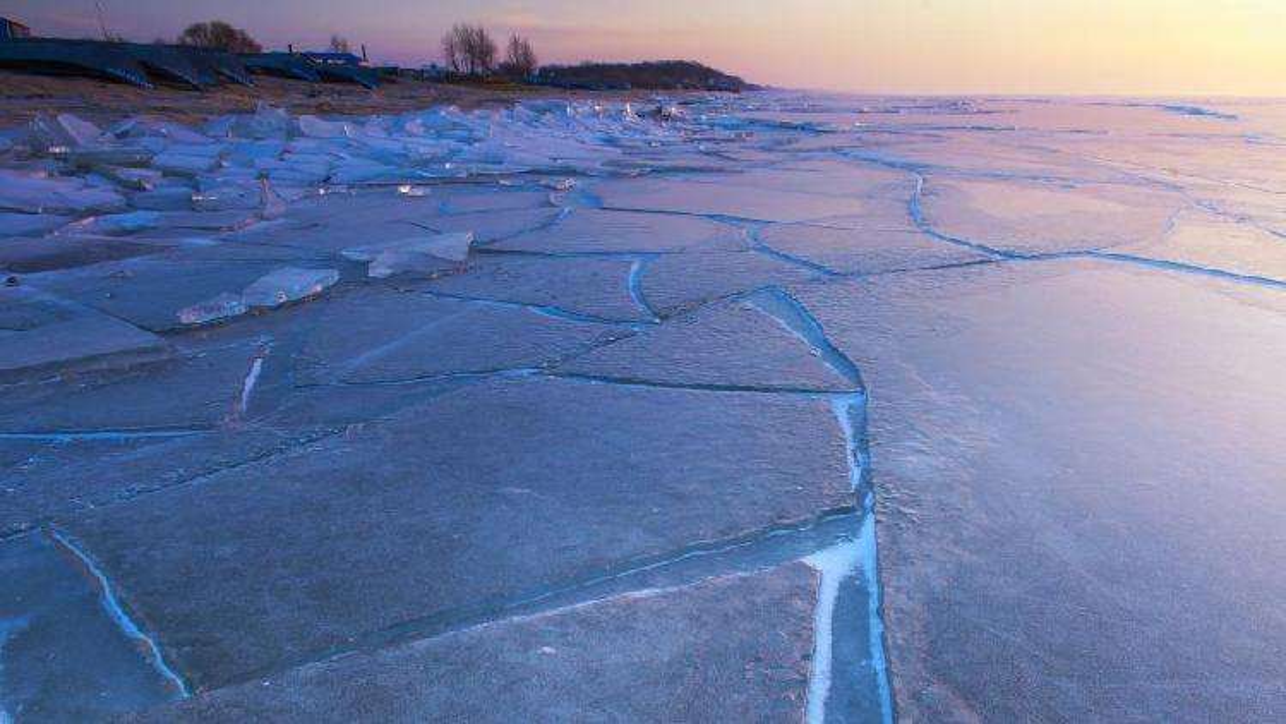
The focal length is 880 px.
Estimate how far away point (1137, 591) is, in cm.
182.9
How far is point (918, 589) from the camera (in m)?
1.812
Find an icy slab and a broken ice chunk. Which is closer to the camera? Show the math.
Icy slab: at (462, 510), depth ≈ 206.1 cm
Broken ice chunk: at (417, 246), depth ≈ 425.9 cm
Compare the depths: 206.1 < 425.9
Closer: icy slab
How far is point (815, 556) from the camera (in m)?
1.915
